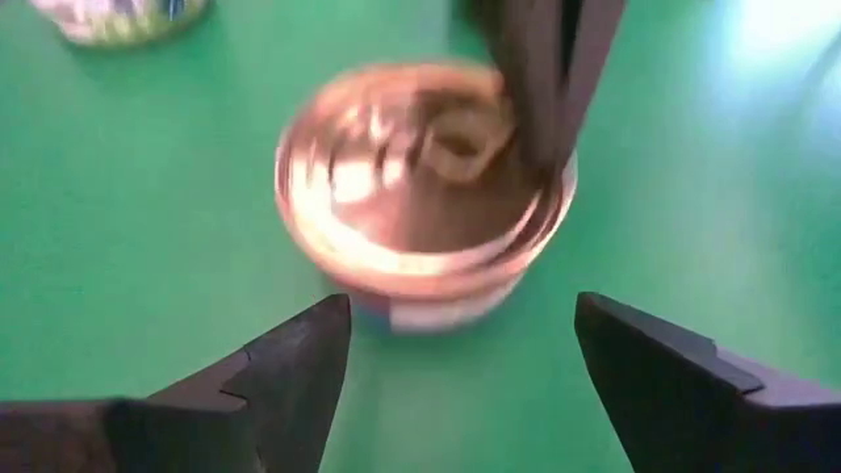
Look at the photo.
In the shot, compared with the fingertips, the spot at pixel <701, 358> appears lower.
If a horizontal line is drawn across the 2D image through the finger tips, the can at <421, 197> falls above it.
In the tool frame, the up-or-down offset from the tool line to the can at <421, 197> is 2.4cm up.
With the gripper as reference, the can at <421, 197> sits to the left.
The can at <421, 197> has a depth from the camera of 11.9cm.
